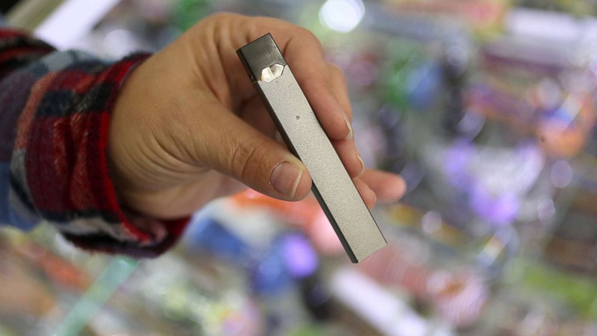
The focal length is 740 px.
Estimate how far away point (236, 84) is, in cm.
35.6
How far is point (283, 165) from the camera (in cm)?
27.6
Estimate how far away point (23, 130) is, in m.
0.336
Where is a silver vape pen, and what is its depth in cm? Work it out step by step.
Location: (312, 147)
Edge pixels: (253, 41), (370, 254)
Apparent size = √((370 - 253)² + (254 - 41)²) = 243 px
Physical size ≈ 9.3 cm
Depth = focal length × physical size / apparent size = 740 × 9.3 / 243 = 28.3 cm
